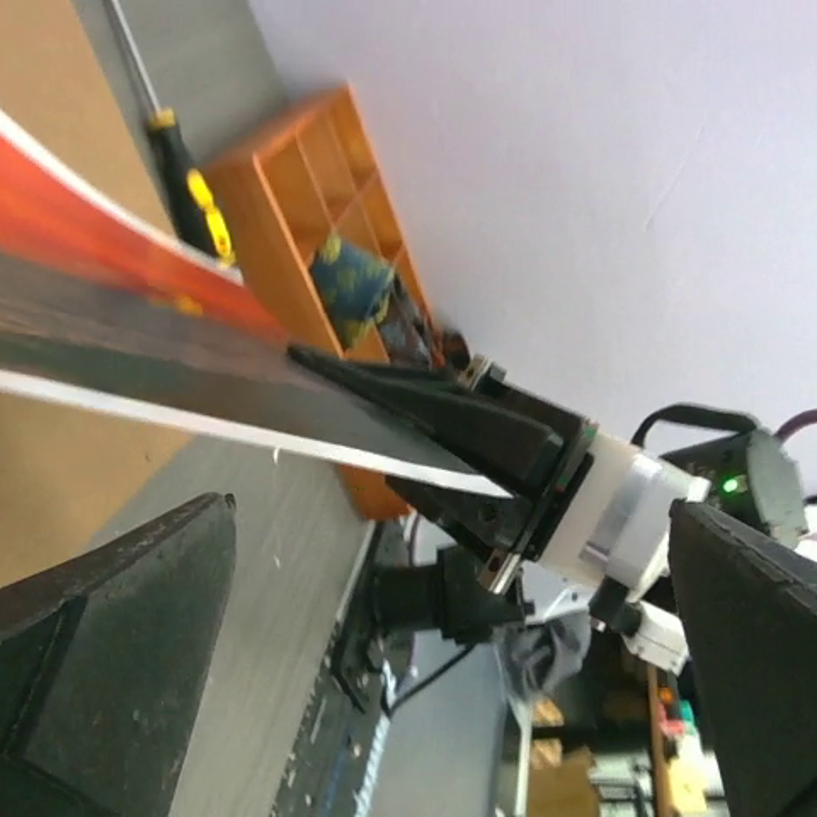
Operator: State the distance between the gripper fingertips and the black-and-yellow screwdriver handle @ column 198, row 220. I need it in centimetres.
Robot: Estimated at 41.6 centimetres.
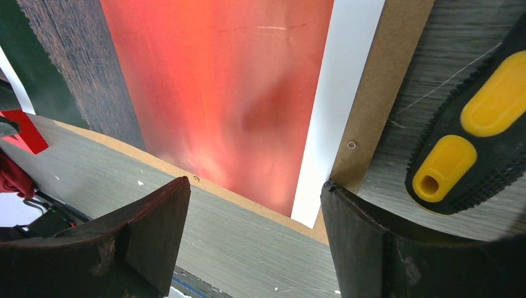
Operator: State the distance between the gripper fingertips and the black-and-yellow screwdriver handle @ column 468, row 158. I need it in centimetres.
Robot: Estimated at 9.7 centimetres.
